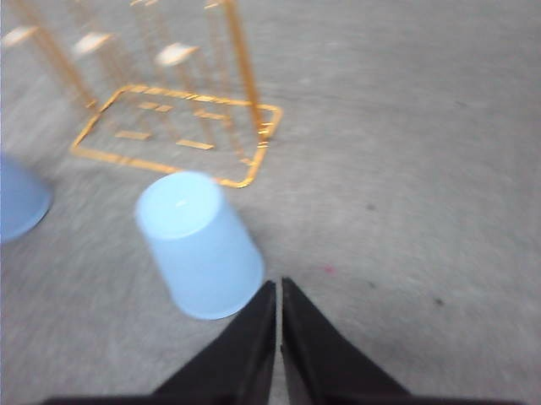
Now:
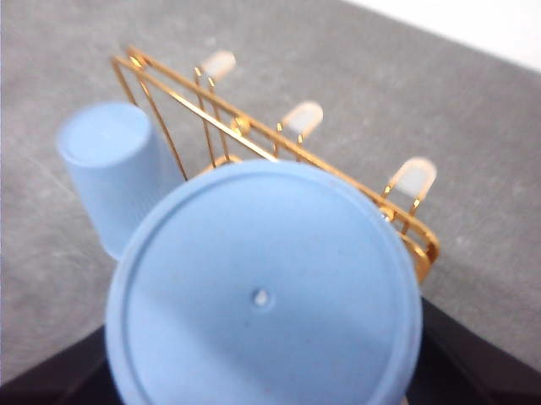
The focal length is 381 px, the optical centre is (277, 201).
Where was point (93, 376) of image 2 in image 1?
on the gripper
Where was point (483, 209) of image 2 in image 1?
[316, 61]
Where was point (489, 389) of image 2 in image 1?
on the gripper
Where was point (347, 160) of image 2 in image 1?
[218, 62]
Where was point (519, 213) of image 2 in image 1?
[339, 56]
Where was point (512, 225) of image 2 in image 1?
[337, 63]
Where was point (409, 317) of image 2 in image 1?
moved
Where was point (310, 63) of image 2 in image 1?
[173, 17]
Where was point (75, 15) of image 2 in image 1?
out of view
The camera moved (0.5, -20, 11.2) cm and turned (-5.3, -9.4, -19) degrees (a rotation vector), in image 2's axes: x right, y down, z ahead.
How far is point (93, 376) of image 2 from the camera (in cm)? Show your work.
In image 1: it moves with the camera, so can't triangulate
Depth by eye ≈ 7.0 cm
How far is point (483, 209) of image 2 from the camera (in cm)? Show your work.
In image 1: (316, 61)
Lens distortion: small
With the camera's turn undone = (316, 61) rotated by (5.3, 9.4, 19) degrees = (436, 46)
Shift in y = 46 − 209 = -163 px
Pixels from centre = 46 − 201 = -155 px
Depth = (focal length × move down − pixels from centre × move ahead) ÷ shift = (381 × (-20) − (-155) × 11.2) ÷ (-163) = (-7620 − (-1736)) ÷ (-163) = -5884 ÷ (-163) = 36.1 cm
